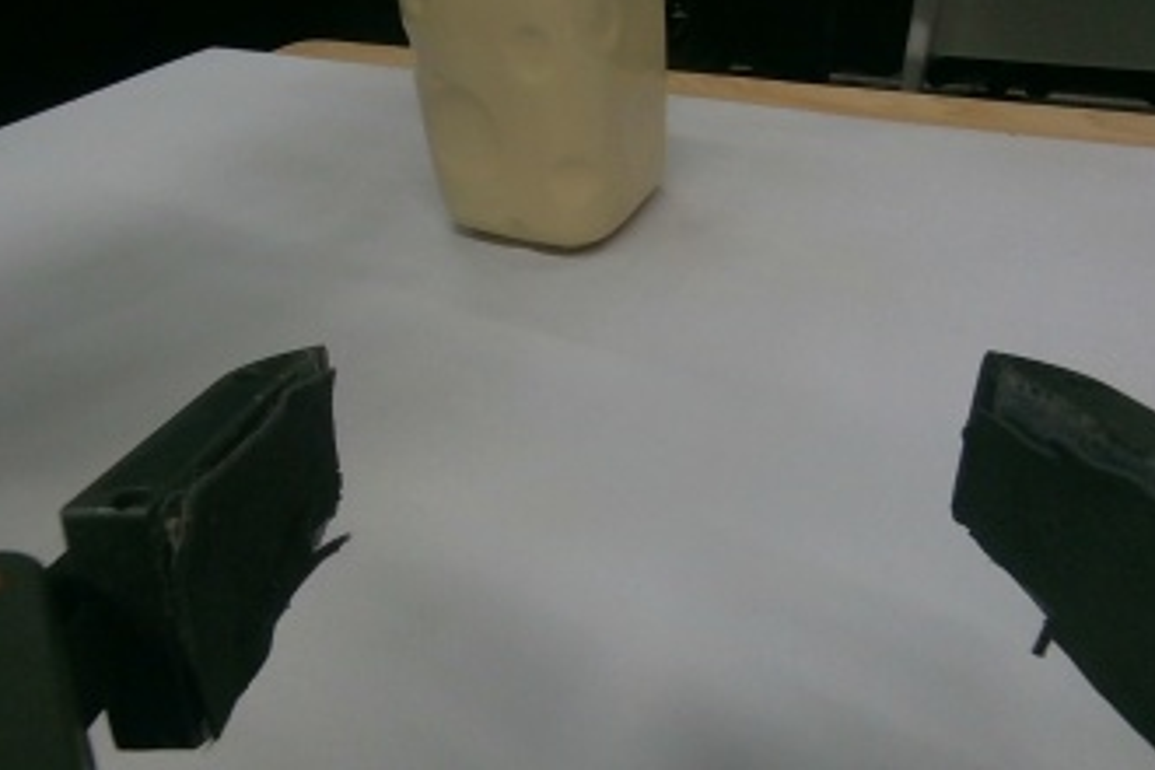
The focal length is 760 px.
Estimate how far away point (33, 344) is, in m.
0.296
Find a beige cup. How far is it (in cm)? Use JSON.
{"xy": [530, 19], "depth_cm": 25.1}
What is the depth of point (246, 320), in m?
0.295
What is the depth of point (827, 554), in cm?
18.6
